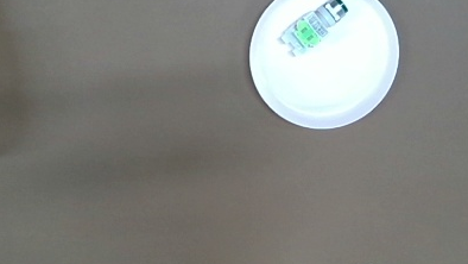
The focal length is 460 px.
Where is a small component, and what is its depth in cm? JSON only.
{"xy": [309, 30], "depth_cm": 54.8}
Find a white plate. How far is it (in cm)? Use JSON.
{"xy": [328, 87], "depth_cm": 59.1}
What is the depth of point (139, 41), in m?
0.583
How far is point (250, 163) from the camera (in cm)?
61.8
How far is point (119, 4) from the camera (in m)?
0.573
